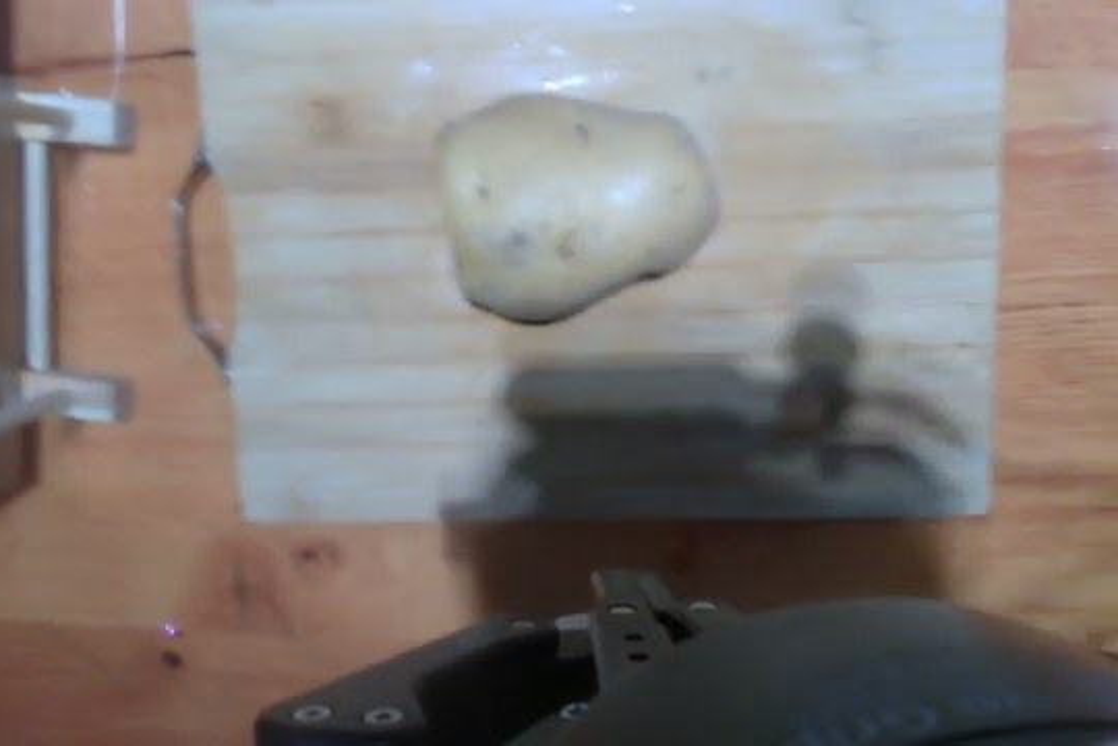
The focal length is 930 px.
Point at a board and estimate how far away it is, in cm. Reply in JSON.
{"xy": [767, 390], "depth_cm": 40.9}
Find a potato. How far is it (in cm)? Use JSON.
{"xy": [576, 179], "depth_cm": 34.0}
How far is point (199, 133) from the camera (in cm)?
42.3
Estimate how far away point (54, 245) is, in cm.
43.6
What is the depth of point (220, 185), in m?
0.426
